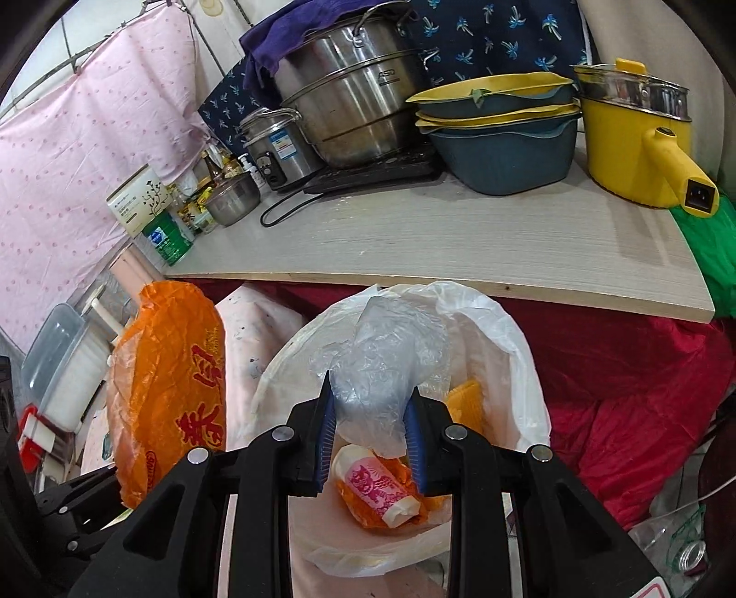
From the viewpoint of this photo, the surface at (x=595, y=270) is 7.4 inches away.
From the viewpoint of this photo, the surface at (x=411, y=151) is 16.8 inches away.
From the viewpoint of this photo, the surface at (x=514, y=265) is 9.0 inches away.
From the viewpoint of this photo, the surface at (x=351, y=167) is 19.0 inches away.
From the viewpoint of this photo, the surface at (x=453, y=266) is 10.2 inches away.
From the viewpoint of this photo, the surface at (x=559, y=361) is 15.3 inches away.
